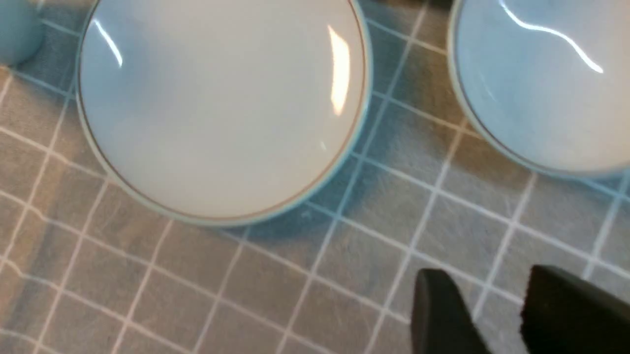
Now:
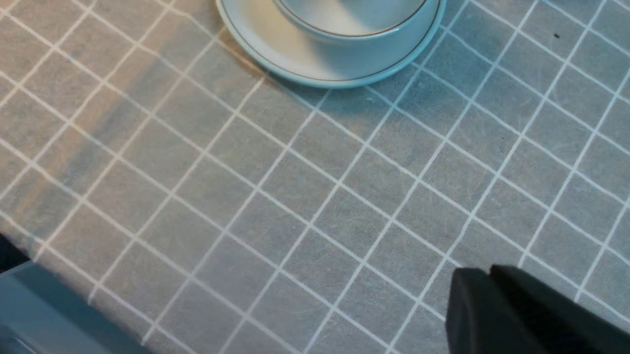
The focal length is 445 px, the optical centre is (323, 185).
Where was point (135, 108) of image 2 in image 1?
[42, 286]
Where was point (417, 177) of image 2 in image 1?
[382, 307]
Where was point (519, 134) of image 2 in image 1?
[508, 224]
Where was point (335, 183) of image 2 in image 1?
[283, 332]
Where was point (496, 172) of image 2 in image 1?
[484, 281]
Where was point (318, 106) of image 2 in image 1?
[245, 236]
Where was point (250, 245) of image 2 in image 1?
out of view
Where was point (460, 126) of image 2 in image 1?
[427, 229]
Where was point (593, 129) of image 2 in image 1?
[616, 193]
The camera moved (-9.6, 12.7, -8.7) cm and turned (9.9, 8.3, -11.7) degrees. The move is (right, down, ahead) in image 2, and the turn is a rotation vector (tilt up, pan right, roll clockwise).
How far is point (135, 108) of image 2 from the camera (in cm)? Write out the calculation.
In image 1: (42, 286)
Lens distortion: small
Corrected for the turn = (42, 286) rotated by (-9.9, -8.3, 11.7) degrees = (-102, 310)
Disparity in x = -102 − 135 = -237 px
Pixels from centre = -102 − 323 = -425 px
Depth = (focal length × move right − pixels from centre × move ahead) ÷ disparity = (445 × (-9.6) − (-425) × (-8.7)) ÷ (-237) = (-4272 − 3697.5) ÷ (-237) = -7969.5 ÷ (-237) = 33.6 cm
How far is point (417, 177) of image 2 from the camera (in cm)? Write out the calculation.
In image 1: (382, 307)
Lens distortion: small
Corrected for the turn = (382, 307) rotated by (-9.9, -8.3, 11.7) degrees = (284, 397)
Disparity in y = 397 − 177 = 220 px
Pixels from centre = 397 − 185 = 212 px
Depth = (focal length × move down − pixels from centre × move ahead) ÷ disparity = (445 × 12.7 − 212 × (-8.7)) ÷ 220 = (5651.5 − (-1844.4)) ÷ 220 = 7495.9 ÷ 220 = 34.1 cm
